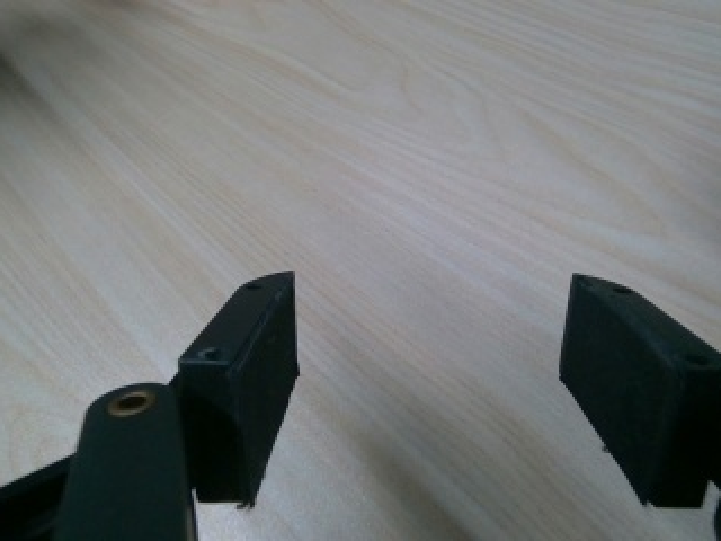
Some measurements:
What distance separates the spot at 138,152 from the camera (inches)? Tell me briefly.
The spot at 138,152 has a depth from the camera of 7.9 in.

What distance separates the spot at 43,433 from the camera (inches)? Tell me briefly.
The spot at 43,433 has a depth from the camera of 5.5 in.

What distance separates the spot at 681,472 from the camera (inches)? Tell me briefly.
The spot at 681,472 has a depth from the camera of 2.6 in.

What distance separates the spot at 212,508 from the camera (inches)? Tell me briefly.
The spot at 212,508 has a depth from the camera of 4.8 in.

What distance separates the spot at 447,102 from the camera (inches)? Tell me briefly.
The spot at 447,102 has a depth from the camera of 7.3 in.

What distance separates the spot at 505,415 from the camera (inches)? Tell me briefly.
The spot at 505,415 has a depth from the camera of 4.8 in.

